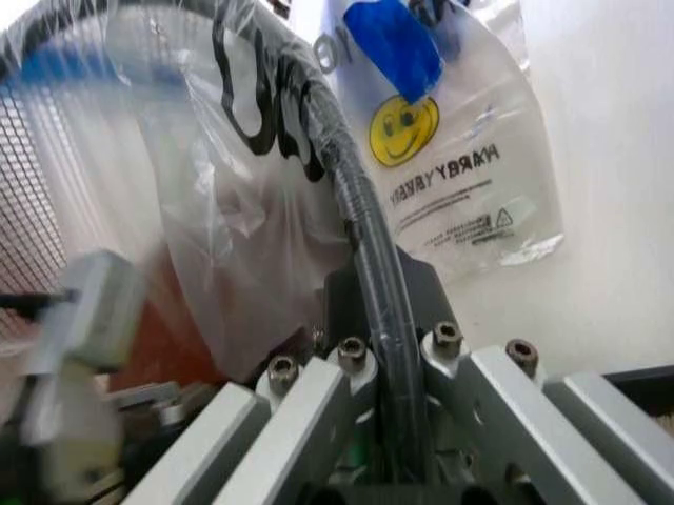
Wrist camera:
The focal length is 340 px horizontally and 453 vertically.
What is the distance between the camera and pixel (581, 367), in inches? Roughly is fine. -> 17 inches.
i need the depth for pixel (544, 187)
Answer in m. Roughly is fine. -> 0.38 meters.
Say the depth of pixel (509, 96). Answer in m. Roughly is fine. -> 0.37 meters.
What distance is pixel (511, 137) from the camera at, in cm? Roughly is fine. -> 38 centimeters.
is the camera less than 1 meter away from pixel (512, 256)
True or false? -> True.
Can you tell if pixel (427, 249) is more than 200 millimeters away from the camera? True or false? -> True.
